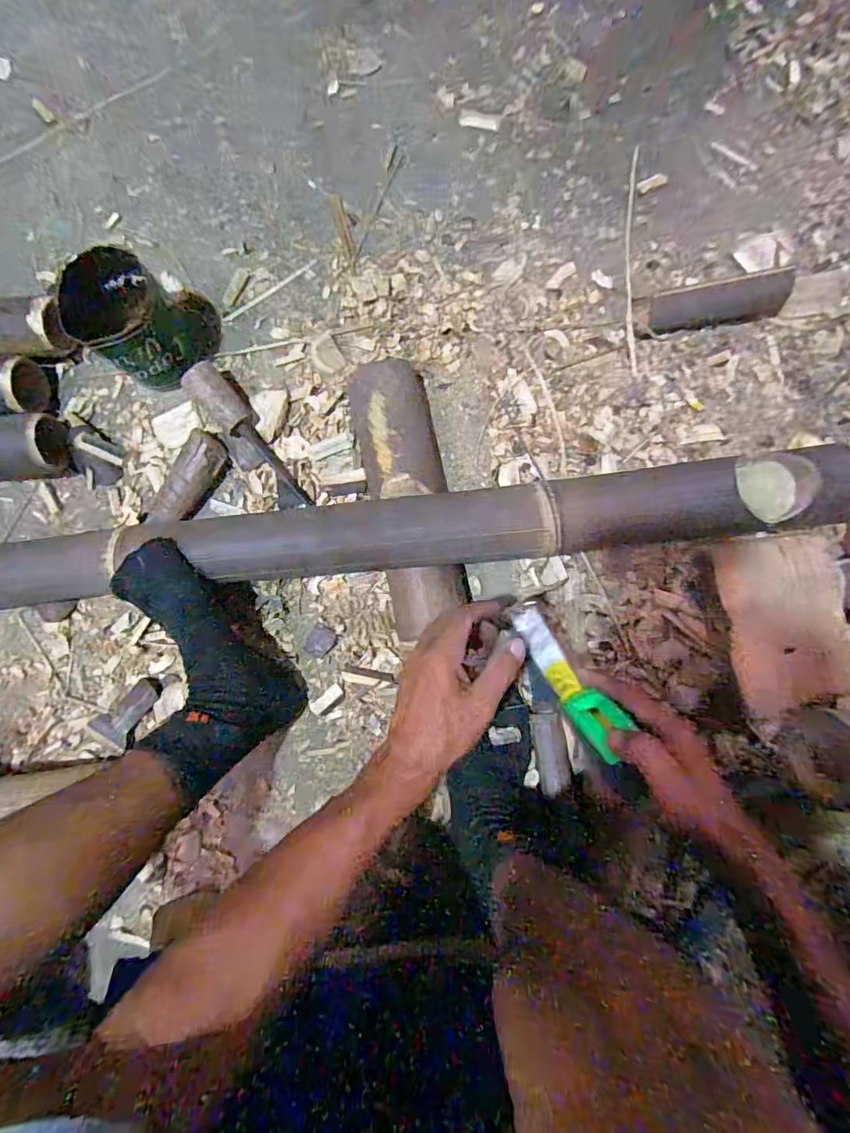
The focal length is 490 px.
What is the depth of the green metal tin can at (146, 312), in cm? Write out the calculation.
Edges: (63, 266), (213, 357)
Real size across the line of sight ≈ 19.4 cm
Size in the image = sqrt((213 - 63)^2 + (357 - 266)^2) = 175 px
Depth = focal length * real size / size in the image = 490 * 19.4 / 175 = 54.3 cm
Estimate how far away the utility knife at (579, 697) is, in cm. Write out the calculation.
Edges: (513, 606), (622, 731)
Real size across the line of sight ≈ 14.4 cm
Size in the image = sqrt((622 - 513)^2 + (731 - 606)^2) = 166 px
Depth = focal length * real size / size in the image = 490 * 14.4 / 166 = 42.5 cm
